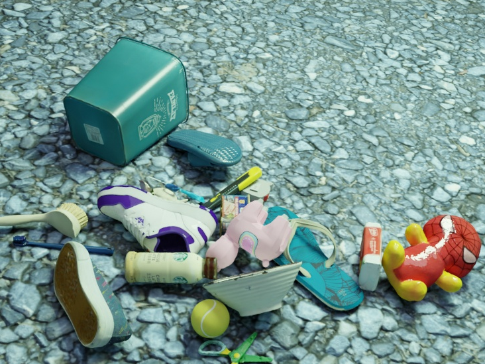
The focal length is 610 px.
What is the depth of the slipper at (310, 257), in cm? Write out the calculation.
Edges: (267, 216), (363, 298)
Actual span parallel to the image plane ≈ 24.3 cm
Span in the image = sqrt((363 - 267)^2 + (298 - 216)^2) = 126 px
Depth = focal length * actual span / span in the image = 610 * 24.3 / 126 = 117.6 cm
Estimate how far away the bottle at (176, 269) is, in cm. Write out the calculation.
Edges: (124, 267), (216, 268)
Actual span parallel to the image plane ≈ 16.5 cm
Span in the image = sqrt((216 - 124)^2 + (268 - 267)^2) = 92 px
Depth = focal length * actual span / span in the image = 610 * 16.5 / 92 = 109.4 cm
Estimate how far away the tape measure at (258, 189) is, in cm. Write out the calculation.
Edges: (242, 190), (270, 190)
Actual span parallel to the image plane ≈ 6.0 cm
Span in the image = 270 - 242 = 28 px
Depth = focal length * actual span / span in the image = 610 * 6.0 / 28 = 130.7 cm
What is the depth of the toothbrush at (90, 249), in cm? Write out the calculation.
Edges: (12, 240), (113, 250)
Actual span parallel to the image plane ≈ 19.2 cm
Span in the image = sqrt((113 - 12)^2 + (250 - 240)^2) = 101 px
Depth = focal length * actual span / span in the image = 610 * 19.2 / 101 = 116.0 cm
